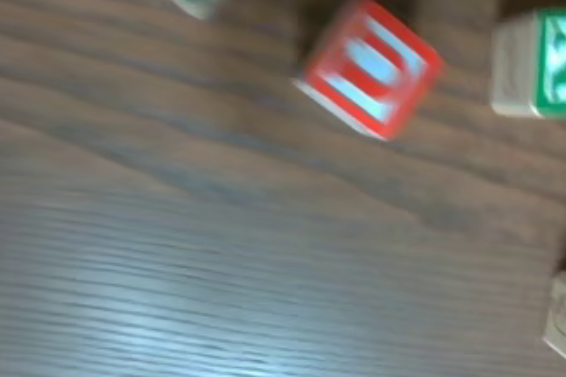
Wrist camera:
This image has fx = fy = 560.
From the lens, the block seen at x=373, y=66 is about 163 millimeters away.
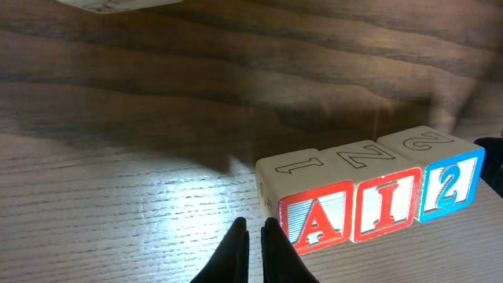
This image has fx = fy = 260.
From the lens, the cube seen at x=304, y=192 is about 89 millimeters away.
